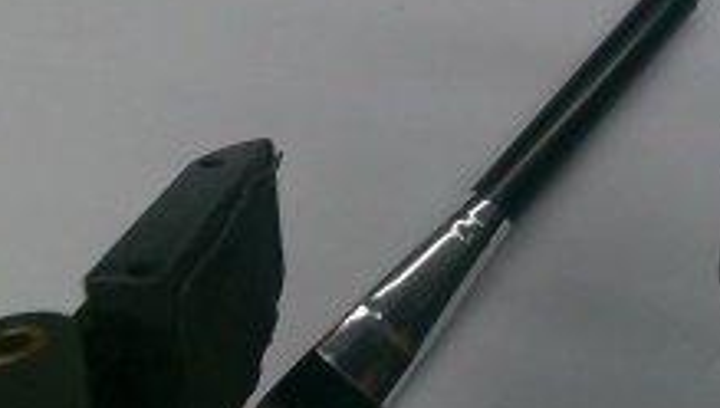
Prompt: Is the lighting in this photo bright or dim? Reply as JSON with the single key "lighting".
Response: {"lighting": "dim"}

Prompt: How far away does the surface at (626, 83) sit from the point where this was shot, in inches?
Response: ~6.2 in

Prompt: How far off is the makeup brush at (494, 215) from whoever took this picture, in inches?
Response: ~6.0 in

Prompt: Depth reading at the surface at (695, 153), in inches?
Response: ~6.1 in

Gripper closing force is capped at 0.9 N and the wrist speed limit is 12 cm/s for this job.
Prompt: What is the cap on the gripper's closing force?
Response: The gripper's closing force is capped at 0.9 N.

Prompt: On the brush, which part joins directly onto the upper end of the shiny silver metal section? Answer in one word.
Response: Handle

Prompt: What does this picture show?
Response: A brush with a black handle and a shiny silver metal band lies on a plain grey surface, with a dark gripper finger at the lower left.

